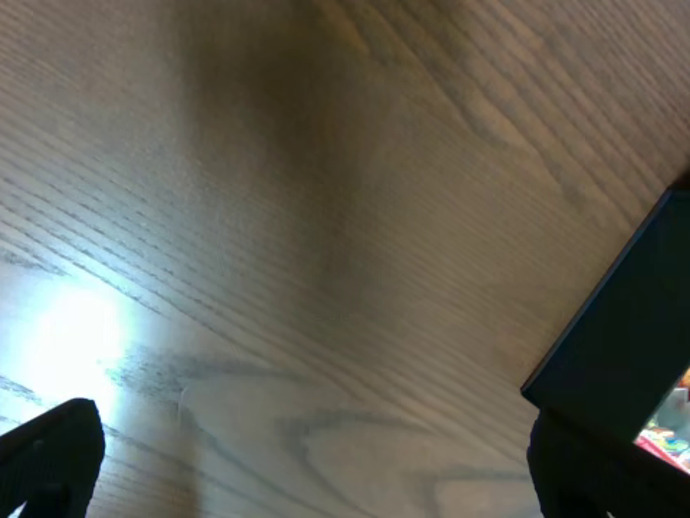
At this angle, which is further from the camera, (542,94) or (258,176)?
(542,94)

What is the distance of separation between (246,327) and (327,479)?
0.123 meters

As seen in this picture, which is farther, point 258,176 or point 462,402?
point 462,402

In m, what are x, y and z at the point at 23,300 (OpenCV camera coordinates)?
(-0.165, 0.021, 0.226)

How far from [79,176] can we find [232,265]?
8.9 cm

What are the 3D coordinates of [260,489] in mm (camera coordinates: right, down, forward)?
(-54, 148, 294)

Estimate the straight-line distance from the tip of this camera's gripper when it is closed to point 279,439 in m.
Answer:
0.213

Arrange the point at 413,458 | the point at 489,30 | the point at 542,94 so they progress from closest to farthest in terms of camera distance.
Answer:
the point at 489,30
the point at 542,94
the point at 413,458

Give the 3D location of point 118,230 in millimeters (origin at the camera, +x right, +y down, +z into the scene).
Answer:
(-118, -15, 234)

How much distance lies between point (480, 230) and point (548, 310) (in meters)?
0.083

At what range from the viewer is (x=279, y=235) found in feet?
0.859

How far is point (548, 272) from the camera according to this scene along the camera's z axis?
0.328 metres

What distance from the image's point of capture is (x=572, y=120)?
30.8 cm

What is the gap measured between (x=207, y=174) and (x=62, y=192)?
72 mm

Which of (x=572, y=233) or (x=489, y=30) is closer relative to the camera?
(x=489, y=30)

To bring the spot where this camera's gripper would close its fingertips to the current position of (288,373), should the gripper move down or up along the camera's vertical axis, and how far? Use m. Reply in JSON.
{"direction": "down", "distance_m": 0.035}

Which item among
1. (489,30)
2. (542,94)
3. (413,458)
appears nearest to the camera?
(489,30)

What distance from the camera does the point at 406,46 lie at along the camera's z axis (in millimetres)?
262

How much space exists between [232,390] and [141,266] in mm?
90

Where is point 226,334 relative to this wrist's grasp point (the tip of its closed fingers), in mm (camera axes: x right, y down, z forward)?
(-61, 9, 170)

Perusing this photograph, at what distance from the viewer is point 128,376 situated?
252mm

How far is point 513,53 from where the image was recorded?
0.933 ft

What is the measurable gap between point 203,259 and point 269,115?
0.085 meters

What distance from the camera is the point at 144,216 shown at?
0.776 feet

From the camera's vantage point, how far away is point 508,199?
0.999ft

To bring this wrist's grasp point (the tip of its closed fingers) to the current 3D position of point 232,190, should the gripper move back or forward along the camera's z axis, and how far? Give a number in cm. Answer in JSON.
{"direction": "forward", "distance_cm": 15.3}

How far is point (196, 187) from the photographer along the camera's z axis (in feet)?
0.795
